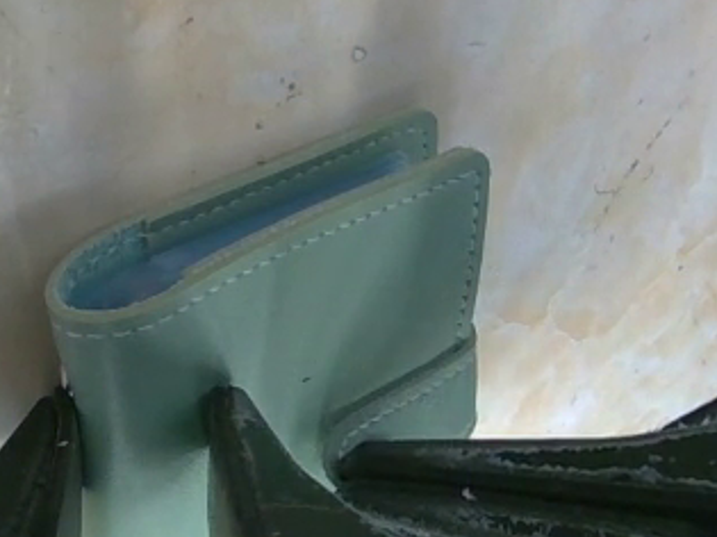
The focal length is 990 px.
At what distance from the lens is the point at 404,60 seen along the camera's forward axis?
16.4cm

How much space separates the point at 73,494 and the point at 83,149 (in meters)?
0.047

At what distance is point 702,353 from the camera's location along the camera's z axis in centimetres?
30.8

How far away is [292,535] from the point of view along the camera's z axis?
9.0 cm

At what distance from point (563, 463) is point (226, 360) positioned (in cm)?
5.0

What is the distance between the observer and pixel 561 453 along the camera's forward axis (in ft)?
0.491

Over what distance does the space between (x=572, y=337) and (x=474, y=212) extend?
0.307ft

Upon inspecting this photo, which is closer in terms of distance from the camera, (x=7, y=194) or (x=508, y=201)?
(x=7, y=194)

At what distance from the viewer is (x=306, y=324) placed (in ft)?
0.492

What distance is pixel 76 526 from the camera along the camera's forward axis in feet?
0.442

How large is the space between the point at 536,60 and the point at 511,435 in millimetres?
101

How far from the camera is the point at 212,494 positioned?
140 millimetres

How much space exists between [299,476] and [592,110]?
5.02 inches

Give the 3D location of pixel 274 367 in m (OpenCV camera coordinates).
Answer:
(-0.013, 0.015, 0.149)

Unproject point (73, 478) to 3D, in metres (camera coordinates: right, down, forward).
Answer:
(-0.038, 0.028, 0.126)

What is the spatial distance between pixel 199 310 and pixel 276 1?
4.5 cm

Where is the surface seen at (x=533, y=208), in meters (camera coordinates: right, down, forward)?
(0.034, -0.012, 0.211)

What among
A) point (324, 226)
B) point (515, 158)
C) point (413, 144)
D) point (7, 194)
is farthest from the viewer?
point (515, 158)

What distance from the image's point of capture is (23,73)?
4.58 inches

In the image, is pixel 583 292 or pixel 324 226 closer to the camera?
pixel 324 226

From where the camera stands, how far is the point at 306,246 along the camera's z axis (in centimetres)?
14.2

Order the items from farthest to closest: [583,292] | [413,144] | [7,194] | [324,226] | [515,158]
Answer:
[583,292]
[515,158]
[413,144]
[324,226]
[7,194]
